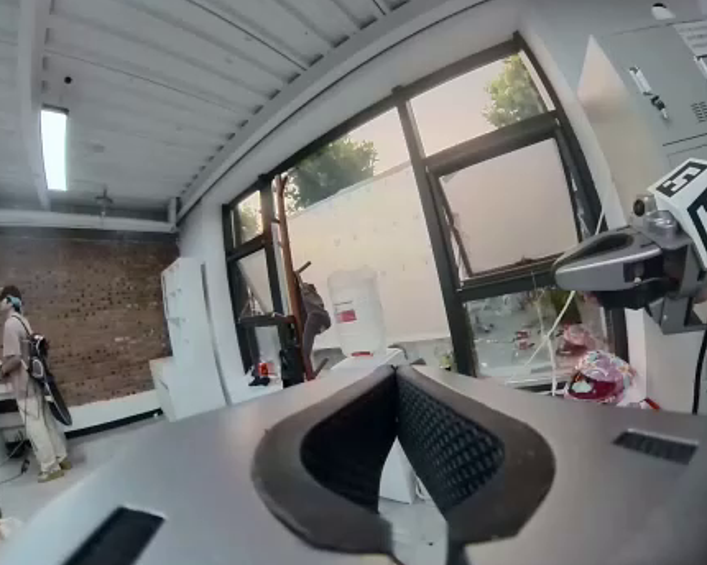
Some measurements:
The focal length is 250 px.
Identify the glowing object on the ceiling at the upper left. A rectangular ceiling light
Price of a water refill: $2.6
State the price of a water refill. $2.6
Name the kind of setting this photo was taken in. An indoor room, possibly a workspace
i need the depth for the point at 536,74 Around 0.92 m.
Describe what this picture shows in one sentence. A wide-angle view past a gripper's dark jaws shows a room with large dark-framed windows, a brick wall, a water jug and a person standing at the left.
